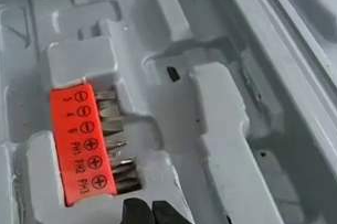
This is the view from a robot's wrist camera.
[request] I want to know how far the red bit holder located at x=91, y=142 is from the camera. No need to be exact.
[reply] 13cm
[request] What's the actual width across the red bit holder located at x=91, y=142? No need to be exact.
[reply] 2cm
